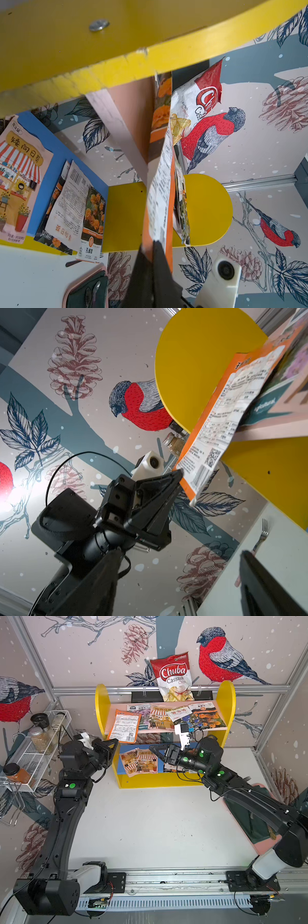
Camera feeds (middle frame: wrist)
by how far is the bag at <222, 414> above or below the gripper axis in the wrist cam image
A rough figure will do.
up: 5cm
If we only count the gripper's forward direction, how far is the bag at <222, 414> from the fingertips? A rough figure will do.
12cm
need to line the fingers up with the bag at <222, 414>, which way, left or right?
right
